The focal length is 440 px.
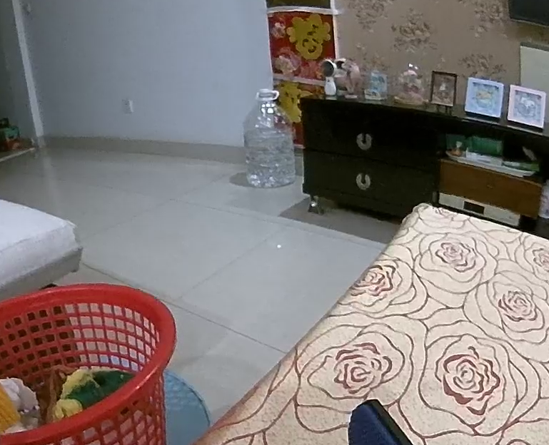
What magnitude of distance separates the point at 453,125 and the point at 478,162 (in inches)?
5.72

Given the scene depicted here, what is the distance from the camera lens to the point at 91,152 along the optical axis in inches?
114.90

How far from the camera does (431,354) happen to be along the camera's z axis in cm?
36.0

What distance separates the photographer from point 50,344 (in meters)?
0.35

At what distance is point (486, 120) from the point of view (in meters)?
1.23

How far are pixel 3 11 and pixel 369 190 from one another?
3.56 metres

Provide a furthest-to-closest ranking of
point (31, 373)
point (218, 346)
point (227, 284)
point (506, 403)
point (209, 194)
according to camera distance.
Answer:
point (209, 194)
point (227, 284)
point (218, 346)
point (31, 373)
point (506, 403)

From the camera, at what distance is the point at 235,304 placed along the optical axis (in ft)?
3.75

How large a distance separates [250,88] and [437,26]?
1009mm

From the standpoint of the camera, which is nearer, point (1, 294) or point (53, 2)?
point (1, 294)

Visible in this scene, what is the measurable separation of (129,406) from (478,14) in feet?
5.87

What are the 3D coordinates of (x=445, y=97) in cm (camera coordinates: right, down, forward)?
(57.4, -41.9, 134.0)

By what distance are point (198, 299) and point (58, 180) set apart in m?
1.65

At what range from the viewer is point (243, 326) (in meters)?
1.06

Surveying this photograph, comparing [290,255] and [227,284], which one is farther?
[290,255]

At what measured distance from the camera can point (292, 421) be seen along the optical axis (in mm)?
293

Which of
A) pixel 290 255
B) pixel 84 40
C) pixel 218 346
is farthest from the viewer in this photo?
pixel 84 40

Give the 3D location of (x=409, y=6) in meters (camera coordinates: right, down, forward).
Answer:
(0.591, -0.886, 1.601)

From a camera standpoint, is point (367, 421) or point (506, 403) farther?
point (506, 403)

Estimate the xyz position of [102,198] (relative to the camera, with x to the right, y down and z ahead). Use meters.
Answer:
(-0.810, -0.128, 1.988)

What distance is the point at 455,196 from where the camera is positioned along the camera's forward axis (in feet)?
4.59

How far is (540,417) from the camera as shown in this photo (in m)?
0.28

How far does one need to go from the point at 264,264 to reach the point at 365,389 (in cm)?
102.8
